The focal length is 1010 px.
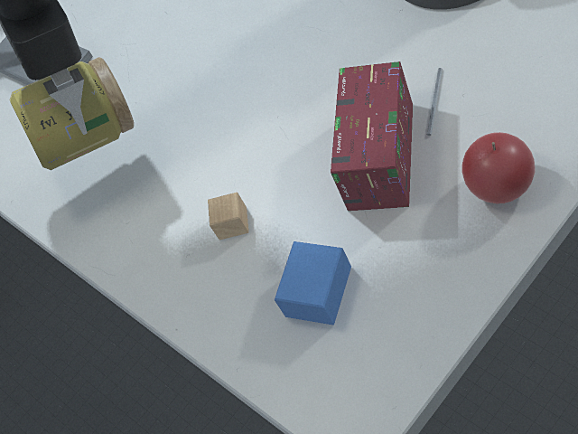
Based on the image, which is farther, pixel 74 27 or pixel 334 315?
pixel 74 27

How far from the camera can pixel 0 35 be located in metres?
1.29

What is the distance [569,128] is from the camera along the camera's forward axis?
0.98m

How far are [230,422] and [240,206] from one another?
0.88m

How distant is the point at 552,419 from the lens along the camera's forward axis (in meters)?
1.65

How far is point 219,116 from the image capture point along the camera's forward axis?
1.11m

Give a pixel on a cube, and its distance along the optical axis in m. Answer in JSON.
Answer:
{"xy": [228, 216], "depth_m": 0.998}

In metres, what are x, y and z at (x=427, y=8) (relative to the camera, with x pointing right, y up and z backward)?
(0.152, 0.229, -1.107)

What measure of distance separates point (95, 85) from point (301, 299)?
289mm

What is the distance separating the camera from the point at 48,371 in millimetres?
1972

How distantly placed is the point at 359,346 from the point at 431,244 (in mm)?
121

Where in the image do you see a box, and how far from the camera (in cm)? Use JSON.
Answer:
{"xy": [372, 137], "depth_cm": 94.8}

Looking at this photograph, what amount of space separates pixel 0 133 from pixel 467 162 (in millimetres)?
574

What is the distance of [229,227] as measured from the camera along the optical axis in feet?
3.30

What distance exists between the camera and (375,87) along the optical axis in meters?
0.98

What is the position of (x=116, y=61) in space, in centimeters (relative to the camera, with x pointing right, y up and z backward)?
(-20.5, 18.6, -120.2)

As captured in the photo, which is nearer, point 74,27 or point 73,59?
point 73,59

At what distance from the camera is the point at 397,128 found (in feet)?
3.11

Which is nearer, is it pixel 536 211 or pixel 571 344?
pixel 536 211
